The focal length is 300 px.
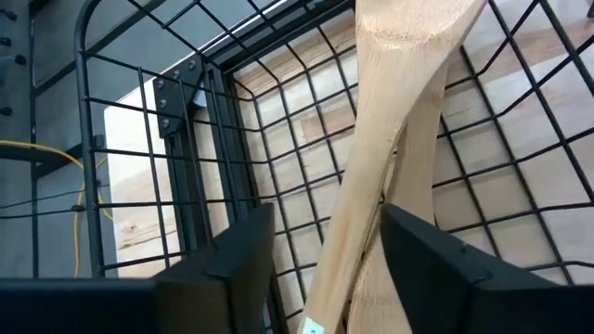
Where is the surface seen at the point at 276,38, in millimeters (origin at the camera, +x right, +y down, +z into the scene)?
(-18, -105, 240)

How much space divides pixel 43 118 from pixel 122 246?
2.420m

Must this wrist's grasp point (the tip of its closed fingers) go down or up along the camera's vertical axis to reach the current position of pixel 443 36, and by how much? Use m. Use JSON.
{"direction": "up", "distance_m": 0.076}

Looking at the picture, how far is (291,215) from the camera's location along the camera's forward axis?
8.94 inches

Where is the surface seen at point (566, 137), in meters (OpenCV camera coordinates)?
(0.143, -0.017, 0.159)

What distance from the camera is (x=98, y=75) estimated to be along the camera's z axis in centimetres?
186.8

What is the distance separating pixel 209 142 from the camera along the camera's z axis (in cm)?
26.1

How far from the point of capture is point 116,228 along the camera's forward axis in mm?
314

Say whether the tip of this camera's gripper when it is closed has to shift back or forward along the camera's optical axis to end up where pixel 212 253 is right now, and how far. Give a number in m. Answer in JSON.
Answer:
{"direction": "back", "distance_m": 0.041}

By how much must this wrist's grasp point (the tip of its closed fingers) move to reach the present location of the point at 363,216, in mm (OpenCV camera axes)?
(19, 2, 27)

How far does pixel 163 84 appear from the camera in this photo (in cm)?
27.7

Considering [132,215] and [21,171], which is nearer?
[132,215]

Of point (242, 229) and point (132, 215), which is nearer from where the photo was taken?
point (242, 229)

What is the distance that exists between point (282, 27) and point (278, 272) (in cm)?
18.8

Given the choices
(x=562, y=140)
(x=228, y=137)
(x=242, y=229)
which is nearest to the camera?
(x=242, y=229)

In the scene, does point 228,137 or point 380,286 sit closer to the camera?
point 380,286

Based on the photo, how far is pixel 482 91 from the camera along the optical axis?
7.07 inches

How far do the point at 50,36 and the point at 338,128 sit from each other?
9.656ft

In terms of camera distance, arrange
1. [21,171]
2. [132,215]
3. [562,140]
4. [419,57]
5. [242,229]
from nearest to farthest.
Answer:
[242,229] < [419,57] < [562,140] < [132,215] < [21,171]

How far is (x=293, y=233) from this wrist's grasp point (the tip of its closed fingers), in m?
0.119

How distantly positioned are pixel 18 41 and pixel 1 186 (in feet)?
3.977

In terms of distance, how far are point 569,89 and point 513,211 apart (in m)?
0.072

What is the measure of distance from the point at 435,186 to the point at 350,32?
0.410ft

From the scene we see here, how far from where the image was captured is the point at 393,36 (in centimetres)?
13.4

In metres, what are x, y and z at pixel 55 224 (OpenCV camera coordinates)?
(-1.497, 0.335, 1.824)

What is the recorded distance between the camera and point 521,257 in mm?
163

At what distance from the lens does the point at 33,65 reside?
229.8cm
